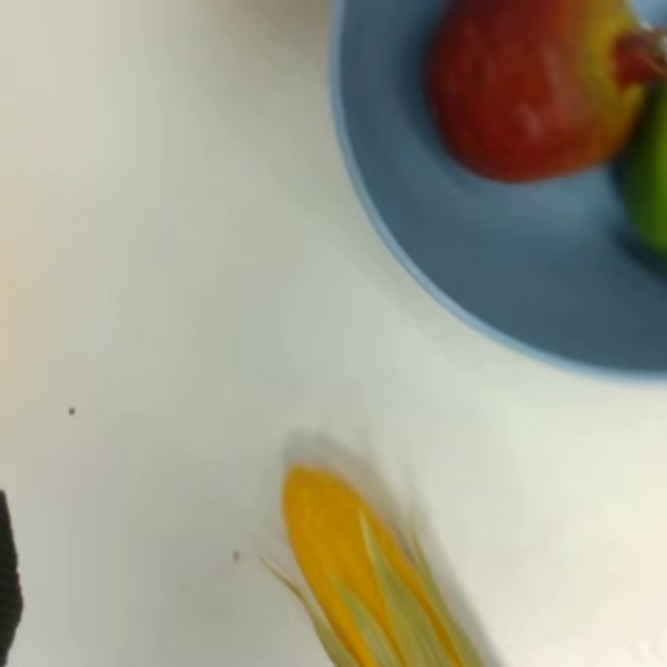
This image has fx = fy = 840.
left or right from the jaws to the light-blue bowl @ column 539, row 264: Right
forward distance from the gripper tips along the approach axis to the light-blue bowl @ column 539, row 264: 19.4 centimetres
